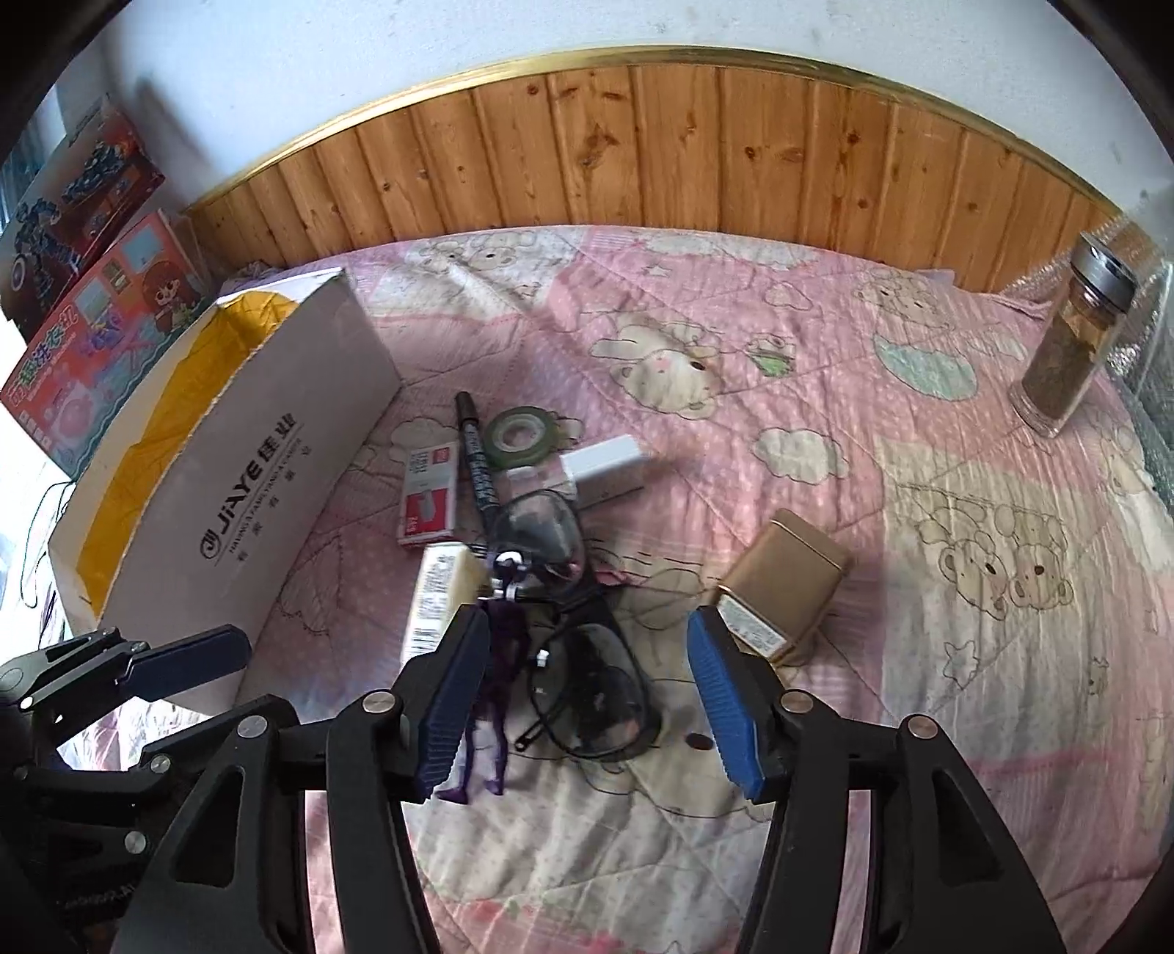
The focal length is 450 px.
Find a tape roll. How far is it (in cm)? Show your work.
Position in the image: (519, 435)
Edge pixels: (483, 443), (557, 430)
Apparent size = sqrt((557 - 483)**2 + (443 - 430)**2) = 75 px
True size ~ 5.0 cm
Distance = focal length * true size / apparent size = 450 * 5.0 / 75 = 30.0 cm
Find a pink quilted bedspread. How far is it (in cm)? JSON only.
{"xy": [768, 379], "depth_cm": 30.3}
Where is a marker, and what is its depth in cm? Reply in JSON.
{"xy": [486, 501], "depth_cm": 26.1}
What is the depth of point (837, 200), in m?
0.362
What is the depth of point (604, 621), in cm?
19.1
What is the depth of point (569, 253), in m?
0.442
